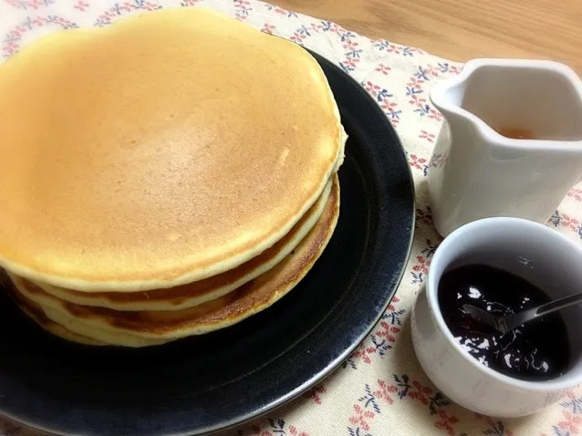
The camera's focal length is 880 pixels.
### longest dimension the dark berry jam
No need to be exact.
61 millimetres

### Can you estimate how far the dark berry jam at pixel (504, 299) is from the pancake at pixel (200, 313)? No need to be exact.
122 millimetres

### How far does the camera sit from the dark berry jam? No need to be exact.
354 millimetres

